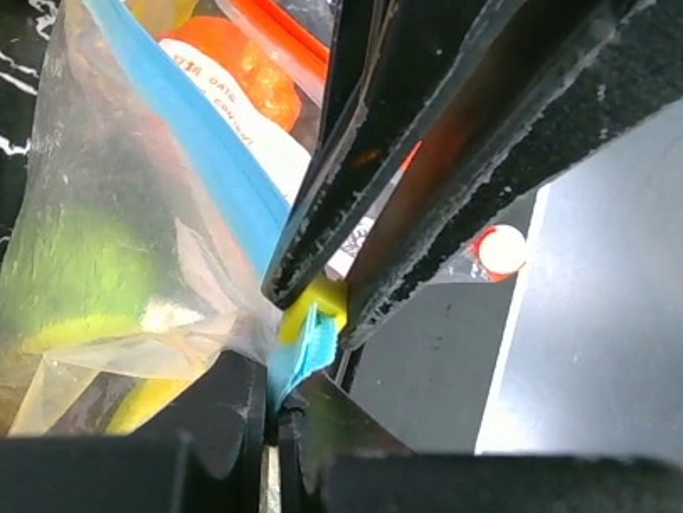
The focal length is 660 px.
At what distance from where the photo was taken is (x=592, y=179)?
60.5 centimetres

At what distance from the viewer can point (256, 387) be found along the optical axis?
95mm

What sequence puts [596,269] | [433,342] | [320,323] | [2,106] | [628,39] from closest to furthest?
[628,39] → [320,323] → [2,106] → [433,342] → [596,269]

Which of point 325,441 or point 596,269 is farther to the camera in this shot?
point 596,269

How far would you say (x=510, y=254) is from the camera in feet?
0.822

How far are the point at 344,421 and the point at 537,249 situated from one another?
0.501m

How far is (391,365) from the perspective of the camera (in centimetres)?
47.2

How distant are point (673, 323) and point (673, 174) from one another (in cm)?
14.6

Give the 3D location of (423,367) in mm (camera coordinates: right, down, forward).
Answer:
(59, 81, 486)

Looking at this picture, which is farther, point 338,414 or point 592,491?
point 338,414

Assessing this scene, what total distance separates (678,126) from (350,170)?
683 mm

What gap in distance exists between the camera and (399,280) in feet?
0.341

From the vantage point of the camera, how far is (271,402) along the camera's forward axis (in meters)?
0.096

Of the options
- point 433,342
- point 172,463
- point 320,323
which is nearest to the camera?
point 172,463

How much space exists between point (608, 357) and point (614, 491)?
608 millimetres

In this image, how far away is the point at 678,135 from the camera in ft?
2.221

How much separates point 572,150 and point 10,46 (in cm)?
36.3

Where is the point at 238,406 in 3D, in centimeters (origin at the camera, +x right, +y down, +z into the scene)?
(-1.4, 2.0, 8.5)

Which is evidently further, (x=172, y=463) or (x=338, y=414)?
(x=338, y=414)

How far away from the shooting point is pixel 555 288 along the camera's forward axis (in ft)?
1.871

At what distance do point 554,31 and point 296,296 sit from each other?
0.056m

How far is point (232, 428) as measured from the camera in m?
0.077

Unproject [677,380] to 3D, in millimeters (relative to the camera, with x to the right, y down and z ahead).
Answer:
(316, 118, 647)
